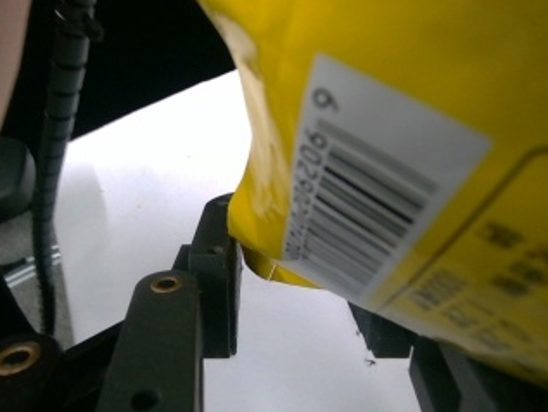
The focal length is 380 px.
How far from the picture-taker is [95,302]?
0.809 ft

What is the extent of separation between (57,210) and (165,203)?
10.0cm

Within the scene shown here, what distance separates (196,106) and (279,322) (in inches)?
9.74

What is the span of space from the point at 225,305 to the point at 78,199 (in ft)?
0.932

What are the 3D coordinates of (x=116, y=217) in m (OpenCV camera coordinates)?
(-0.126, 0.009, 0.296)

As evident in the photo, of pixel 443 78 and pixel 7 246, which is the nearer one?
pixel 443 78

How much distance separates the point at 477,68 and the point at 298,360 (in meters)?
0.190

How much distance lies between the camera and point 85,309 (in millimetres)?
245

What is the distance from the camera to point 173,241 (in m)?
0.268

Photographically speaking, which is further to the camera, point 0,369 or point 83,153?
point 83,153

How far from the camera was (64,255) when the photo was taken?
0.917 feet

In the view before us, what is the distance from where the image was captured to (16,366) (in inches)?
2.27

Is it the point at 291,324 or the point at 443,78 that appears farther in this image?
the point at 291,324

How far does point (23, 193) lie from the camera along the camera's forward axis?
0.248 meters

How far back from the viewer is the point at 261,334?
0.212 meters

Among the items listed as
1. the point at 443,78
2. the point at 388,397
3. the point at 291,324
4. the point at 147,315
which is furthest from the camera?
the point at 291,324

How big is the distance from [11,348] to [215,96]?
1.155ft

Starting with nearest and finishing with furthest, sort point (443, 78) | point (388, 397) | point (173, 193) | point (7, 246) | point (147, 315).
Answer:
point (443, 78), point (147, 315), point (388, 397), point (173, 193), point (7, 246)

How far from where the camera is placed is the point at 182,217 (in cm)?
28.3

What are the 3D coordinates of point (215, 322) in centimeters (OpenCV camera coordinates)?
(-1.3, 2.6, 8.3)

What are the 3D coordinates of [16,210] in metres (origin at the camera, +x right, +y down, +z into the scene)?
(-0.172, 0.003, 0.243)

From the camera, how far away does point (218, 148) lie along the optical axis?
32.8 cm

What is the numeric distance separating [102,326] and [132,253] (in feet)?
0.180
